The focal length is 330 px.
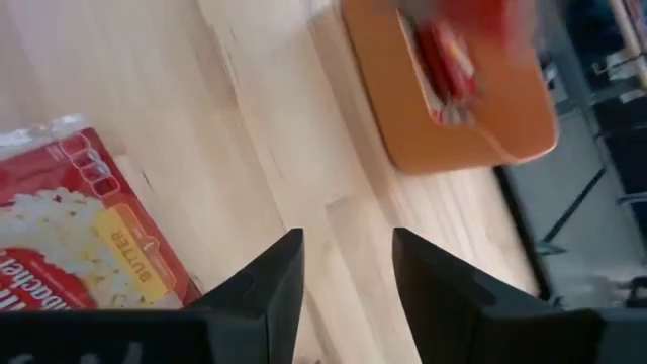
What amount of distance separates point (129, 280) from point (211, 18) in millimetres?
221

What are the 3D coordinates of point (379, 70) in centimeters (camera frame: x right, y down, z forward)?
(6.1, -12.0, 34.6)

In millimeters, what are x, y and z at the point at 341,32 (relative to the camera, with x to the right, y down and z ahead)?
(23, -173, 376)

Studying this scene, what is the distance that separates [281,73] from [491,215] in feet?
1.19

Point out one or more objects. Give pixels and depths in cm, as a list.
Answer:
- loose bag [82, 243]: 18.6 cm

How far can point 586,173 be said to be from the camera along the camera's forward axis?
121.65 inches

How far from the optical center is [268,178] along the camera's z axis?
11.02 inches

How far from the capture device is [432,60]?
0.36 meters

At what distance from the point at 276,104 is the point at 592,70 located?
2.94m

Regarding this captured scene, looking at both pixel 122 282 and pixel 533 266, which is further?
pixel 533 266

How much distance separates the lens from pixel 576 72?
2341 millimetres

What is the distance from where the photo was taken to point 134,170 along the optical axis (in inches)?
8.73

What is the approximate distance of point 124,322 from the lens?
0.112ft

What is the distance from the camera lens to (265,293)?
6.3cm

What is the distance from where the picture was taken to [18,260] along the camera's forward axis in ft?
0.55

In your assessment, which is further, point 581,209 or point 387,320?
point 581,209

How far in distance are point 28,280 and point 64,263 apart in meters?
0.02

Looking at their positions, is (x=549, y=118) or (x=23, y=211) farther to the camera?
(x=549, y=118)
